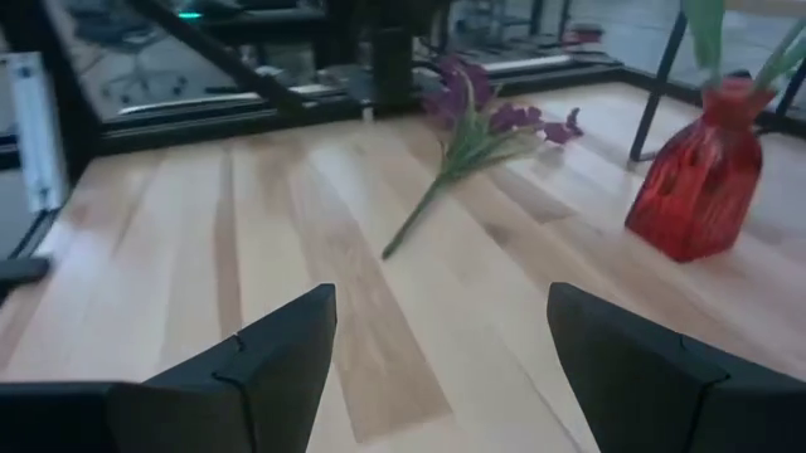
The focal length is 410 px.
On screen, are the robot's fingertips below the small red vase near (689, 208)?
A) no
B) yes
B

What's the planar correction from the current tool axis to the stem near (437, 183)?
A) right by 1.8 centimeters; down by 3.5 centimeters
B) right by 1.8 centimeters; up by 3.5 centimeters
A

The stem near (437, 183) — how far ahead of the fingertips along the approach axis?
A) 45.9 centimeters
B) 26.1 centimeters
B

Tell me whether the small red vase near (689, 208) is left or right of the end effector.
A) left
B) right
B

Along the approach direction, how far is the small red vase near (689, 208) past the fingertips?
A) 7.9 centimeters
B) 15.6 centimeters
B

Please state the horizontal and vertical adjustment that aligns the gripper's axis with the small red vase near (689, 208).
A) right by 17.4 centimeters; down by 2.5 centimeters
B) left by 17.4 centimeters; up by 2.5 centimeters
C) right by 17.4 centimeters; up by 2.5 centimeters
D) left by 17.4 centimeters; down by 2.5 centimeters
A

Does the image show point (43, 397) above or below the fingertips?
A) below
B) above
A

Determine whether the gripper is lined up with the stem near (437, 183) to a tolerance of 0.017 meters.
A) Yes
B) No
B

